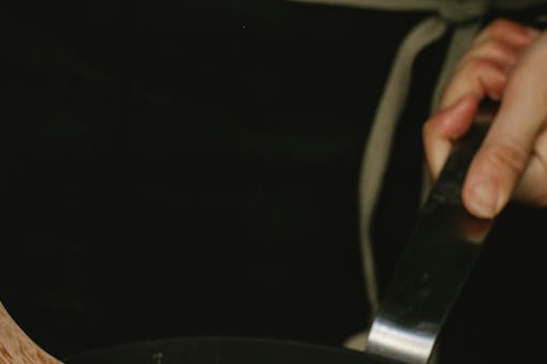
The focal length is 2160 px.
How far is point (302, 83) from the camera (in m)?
1.349
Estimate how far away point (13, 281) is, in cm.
144.1
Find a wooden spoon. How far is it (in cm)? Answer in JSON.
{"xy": [3, 347], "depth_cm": 110.2}
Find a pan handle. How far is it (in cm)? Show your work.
Pixel: (432, 260)
Edge pixels: (397, 359), (490, 103)
Span in pixels = sqrt((490 - 397)**2 + (359 - 103)**2) = 272 px
True span ~ 14.6 cm
Depth = focal length * true span / span in pixels = 2160 * 14.6 / 272 = 115.9 cm
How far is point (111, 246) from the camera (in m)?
1.428
